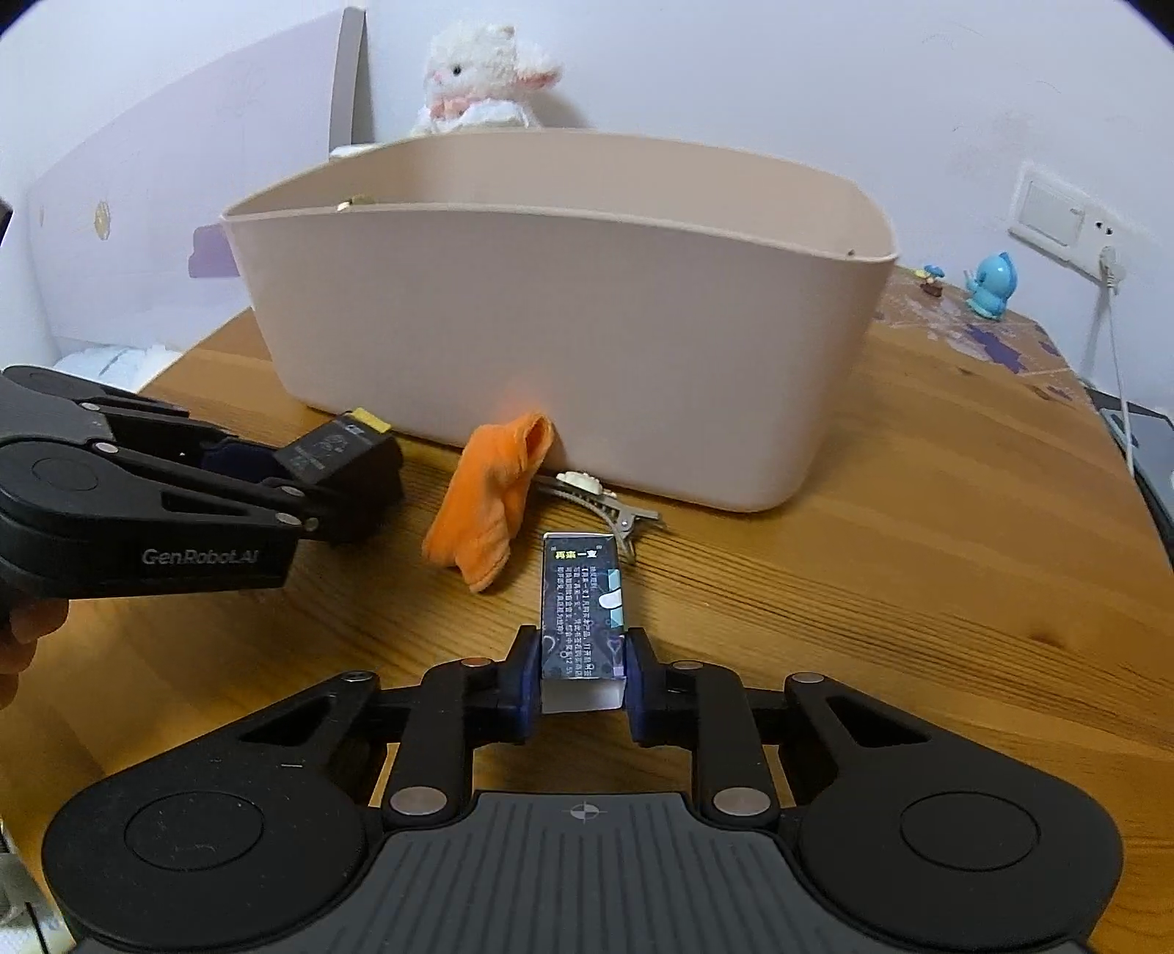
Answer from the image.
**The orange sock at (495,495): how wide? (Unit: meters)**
0.030 m.

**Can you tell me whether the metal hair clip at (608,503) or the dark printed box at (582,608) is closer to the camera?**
The dark printed box.

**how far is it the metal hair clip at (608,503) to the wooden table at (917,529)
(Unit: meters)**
0.149 m.

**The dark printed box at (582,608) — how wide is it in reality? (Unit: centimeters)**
2.2 cm.

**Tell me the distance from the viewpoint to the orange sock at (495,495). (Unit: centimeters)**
19.2 cm.

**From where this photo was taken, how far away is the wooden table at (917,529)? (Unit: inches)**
8.9 in.

